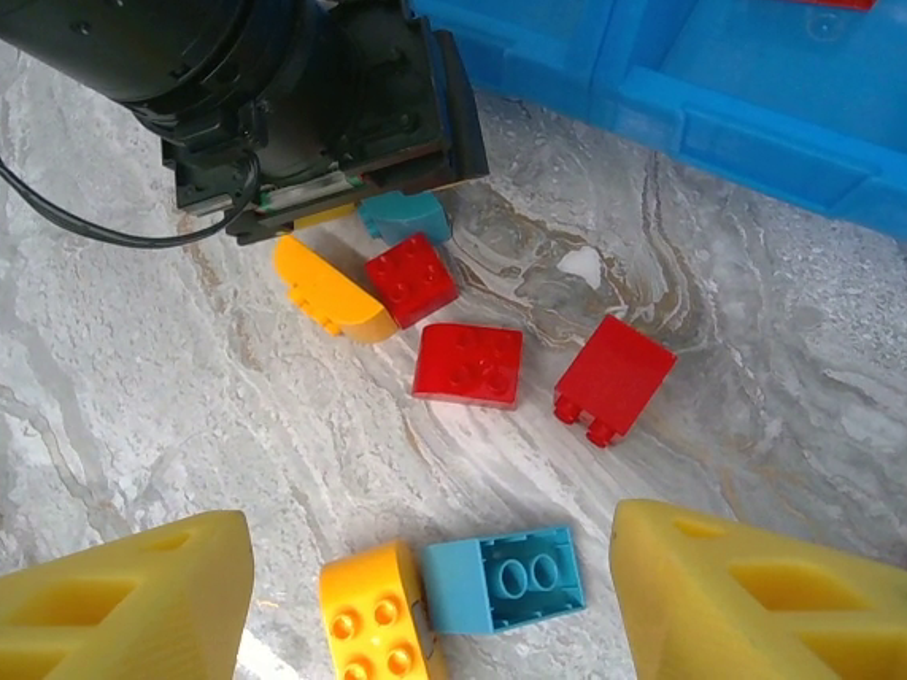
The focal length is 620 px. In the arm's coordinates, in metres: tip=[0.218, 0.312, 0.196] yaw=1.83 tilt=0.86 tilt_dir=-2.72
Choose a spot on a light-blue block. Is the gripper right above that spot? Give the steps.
Light-blue block: at (505, 579)
Spot straight below the gripper: (506, 552)
Gap right in the image: about -0.001 m
Gap up in the image: about -0.009 m
Image right, in the arm's axes = (cos(yaw), sin(yaw)) = (cos(1.83), sin(1.83)) = (-0.256, 0.967)
Image up, in the arm's axes = (-sin(yaw), cos(yaw)) = (-0.967, -0.256)
Move = gap right * image right + gap up * image up = -0.001 * (-0.256, 0.967) + (-0.009) * (-0.967, -0.256) = (0.009, 0.001) m
Goal = tip + move = (0.218, 0.312) + (0.009, 0.001) = (0.227, 0.313) m
Length of the move = sqrt(0.009^2 + 0.001^2) = 0.009 m
Lined up (within 0.02 m)? 0.009 < 0.02, so yes
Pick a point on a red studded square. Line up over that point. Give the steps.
Red studded square: at (469, 363)
Spot straight below the gripper: (506, 552)
Gap right in the image: about -0.011 m
Gap up in the image: about 0.076 m
Image right, in the arm's axes = (cos(yaw), sin(yaw)) = (cos(1.83), sin(1.83)) = (-0.256, 0.967)
Image up, in the arm's axes = (-sin(yaw), cos(yaw)) = (-0.967, -0.256)
Move = gap right * image right + gap up * image up = -0.011 * (-0.256, 0.967) + 0.076 * (-0.967, -0.256) = (-0.071, -0.030) m
Goal = tip + move = (0.218, 0.312) + (-0.071, -0.030) = (0.147, 0.282) m
Length of the move = sqrt((-0.071)^2 + (-0.030)^2) = 0.077 m
Lined up before the move (within 0.02 m)? 0.077 >= 0.02, so no
